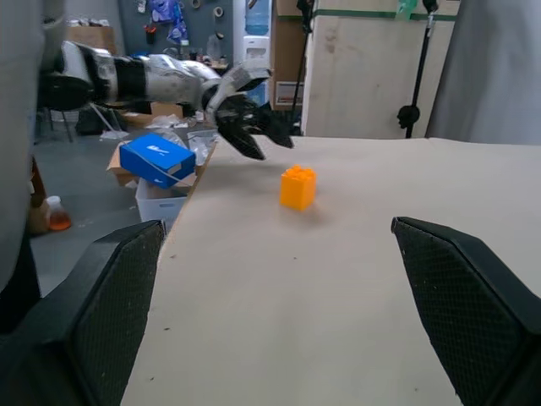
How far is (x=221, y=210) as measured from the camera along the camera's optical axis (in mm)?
370

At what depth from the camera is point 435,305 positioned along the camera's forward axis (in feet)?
0.264

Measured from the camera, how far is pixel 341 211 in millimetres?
371

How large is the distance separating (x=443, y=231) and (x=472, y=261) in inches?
0.53

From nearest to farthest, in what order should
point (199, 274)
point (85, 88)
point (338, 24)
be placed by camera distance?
point (199, 274) < point (85, 88) < point (338, 24)

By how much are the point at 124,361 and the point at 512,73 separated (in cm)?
127.7

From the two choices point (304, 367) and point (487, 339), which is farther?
point (304, 367)

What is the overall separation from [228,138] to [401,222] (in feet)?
1.238

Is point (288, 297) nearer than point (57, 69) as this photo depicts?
Yes

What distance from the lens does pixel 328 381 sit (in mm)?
191

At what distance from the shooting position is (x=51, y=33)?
31.4 centimetres

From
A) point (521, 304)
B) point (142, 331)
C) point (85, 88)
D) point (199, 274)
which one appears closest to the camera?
point (521, 304)

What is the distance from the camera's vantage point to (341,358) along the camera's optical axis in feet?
0.670

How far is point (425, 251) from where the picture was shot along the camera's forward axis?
86mm

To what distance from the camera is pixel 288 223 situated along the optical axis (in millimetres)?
347

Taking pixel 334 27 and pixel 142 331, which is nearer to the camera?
pixel 142 331

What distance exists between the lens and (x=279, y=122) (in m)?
0.466

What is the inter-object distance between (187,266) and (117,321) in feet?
0.710

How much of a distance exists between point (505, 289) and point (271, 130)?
42.1cm

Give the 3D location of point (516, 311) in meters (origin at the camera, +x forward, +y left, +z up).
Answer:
(0.059, -0.045, -0.020)

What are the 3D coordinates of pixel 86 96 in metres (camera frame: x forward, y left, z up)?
(0.379, 0.205, 0.121)

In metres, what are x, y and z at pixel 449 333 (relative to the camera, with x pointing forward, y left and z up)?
(0.075, -0.042, -0.030)
